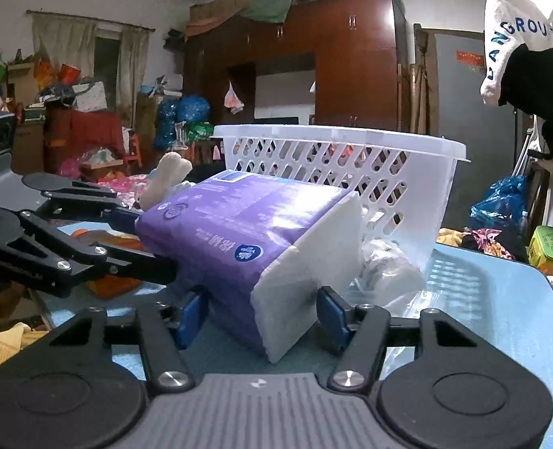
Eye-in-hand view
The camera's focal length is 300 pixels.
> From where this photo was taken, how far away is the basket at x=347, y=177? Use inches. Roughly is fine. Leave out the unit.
10
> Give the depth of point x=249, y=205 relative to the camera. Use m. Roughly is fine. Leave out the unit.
0.16
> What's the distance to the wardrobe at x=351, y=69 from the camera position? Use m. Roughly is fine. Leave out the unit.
2.33
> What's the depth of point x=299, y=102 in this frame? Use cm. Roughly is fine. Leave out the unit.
321
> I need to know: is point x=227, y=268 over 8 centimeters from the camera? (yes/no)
yes
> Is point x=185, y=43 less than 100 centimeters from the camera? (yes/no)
no
